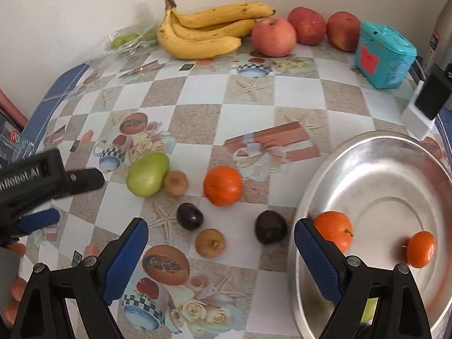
What's smaller in real life, the dark plum-like fruit at (190,218) or the green fruit at (145,175)?
=> The dark plum-like fruit
Which way across the photo must the round shiny metal bowl at (365,176) be dragged so that it reaches the green fruit at (145,175)? Answer right or left.
=> Left
left or right: which way does the dark plum-like fruit at (190,218) go to reach the round shiny metal bowl at (365,176)?
=> Right
